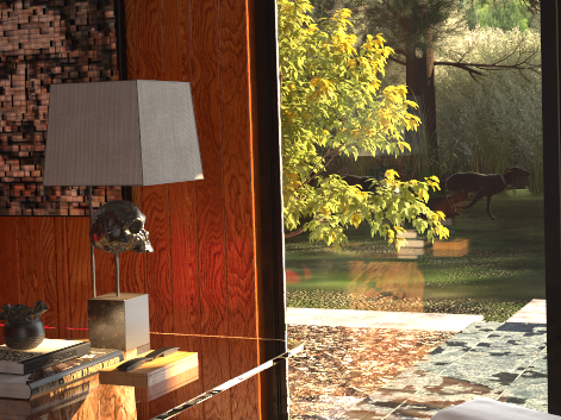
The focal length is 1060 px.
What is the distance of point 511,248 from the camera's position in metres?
3.58

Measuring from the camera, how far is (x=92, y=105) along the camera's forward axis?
9.21 ft

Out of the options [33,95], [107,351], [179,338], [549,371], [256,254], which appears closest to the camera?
[107,351]

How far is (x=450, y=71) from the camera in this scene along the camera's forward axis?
3.62 m

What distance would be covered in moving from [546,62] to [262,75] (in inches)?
41.3

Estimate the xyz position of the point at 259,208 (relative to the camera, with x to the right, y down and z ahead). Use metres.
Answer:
(-0.08, -0.01, 3.95)

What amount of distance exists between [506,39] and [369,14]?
51 centimetres

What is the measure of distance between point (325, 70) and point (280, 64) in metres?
0.18

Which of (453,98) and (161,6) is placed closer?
(453,98)

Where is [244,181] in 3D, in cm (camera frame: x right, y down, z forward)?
(-13, -11, 391)

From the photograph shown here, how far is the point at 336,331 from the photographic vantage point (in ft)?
12.8

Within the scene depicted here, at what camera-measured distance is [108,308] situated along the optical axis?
9.61 feet

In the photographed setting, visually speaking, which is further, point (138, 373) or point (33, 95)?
point (33, 95)

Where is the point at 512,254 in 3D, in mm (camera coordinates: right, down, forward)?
(796, 151, 3584)

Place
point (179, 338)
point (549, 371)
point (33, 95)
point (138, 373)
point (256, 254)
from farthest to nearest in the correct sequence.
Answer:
point (33, 95) > point (256, 254) > point (549, 371) > point (179, 338) > point (138, 373)

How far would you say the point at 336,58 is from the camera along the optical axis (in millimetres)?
3797

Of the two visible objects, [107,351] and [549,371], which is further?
[549,371]

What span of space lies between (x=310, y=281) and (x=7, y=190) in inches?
50.9

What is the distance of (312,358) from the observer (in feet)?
12.9

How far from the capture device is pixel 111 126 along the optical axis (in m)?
2.79

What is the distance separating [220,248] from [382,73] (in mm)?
892

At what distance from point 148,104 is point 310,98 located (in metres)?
1.16

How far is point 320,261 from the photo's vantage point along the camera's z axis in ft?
12.8
